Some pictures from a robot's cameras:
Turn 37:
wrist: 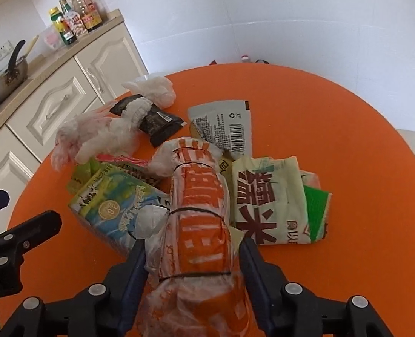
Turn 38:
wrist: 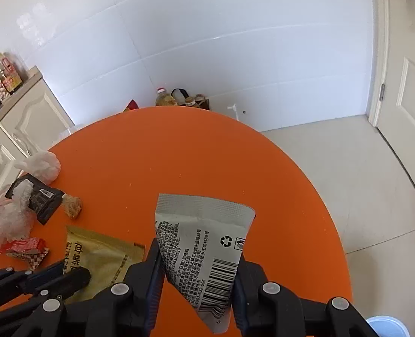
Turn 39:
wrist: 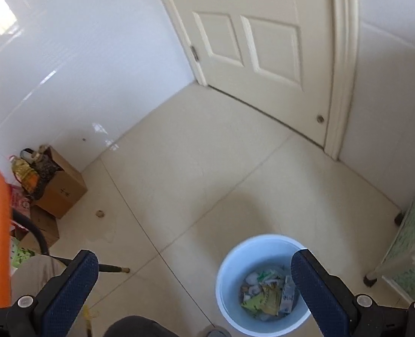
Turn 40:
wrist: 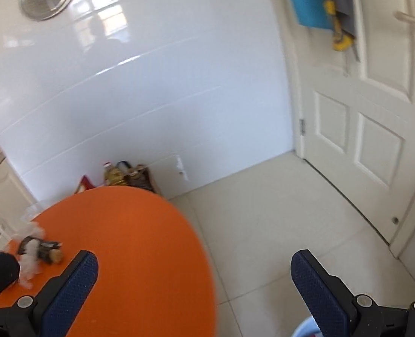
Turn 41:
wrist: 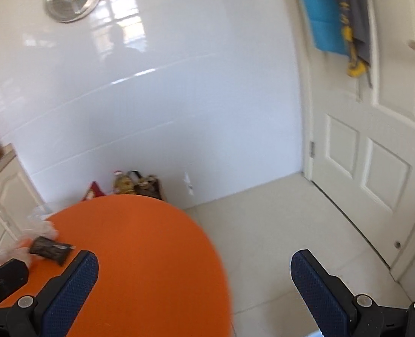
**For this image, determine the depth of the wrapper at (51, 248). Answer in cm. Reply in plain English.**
Somewhere near 34.0 cm.

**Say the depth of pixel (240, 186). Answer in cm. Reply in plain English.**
About 143.9 cm from the camera.

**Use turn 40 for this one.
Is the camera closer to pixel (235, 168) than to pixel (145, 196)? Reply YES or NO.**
NO

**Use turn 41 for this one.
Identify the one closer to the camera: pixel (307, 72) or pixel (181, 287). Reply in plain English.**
Pixel (181, 287), I think.

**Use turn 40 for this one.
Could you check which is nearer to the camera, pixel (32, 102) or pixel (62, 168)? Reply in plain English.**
Pixel (32, 102) sits closer.

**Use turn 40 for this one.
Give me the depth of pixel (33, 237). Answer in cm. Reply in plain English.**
Pixel (33, 237) sits about 35.1 cm away.

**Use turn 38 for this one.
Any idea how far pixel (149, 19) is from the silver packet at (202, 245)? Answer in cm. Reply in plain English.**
96.3 cm

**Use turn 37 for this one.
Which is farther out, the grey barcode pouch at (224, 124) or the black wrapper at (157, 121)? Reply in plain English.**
The black wrapper, it's more distant.

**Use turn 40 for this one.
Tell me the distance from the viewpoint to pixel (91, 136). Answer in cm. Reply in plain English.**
105.8 cm or so.

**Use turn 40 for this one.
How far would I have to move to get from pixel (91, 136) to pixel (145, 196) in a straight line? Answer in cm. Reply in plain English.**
Around 81.9 cm, point to point.

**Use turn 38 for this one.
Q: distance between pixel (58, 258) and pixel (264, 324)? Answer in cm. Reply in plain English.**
21.5 cm

